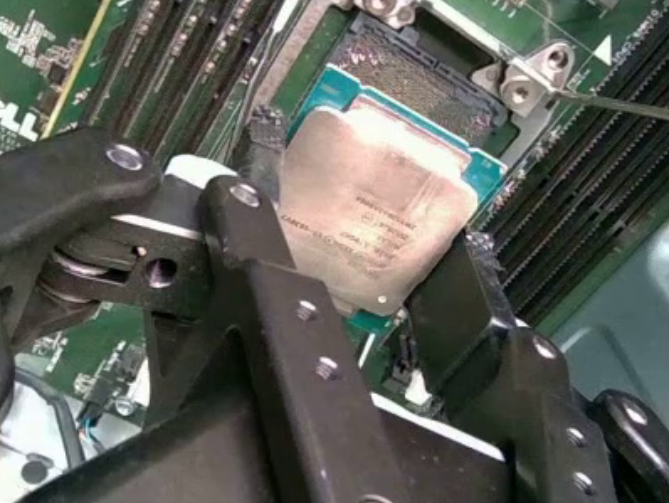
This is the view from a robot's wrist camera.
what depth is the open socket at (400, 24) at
7.0 inches

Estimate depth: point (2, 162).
3.4 inches

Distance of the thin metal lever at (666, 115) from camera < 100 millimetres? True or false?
false

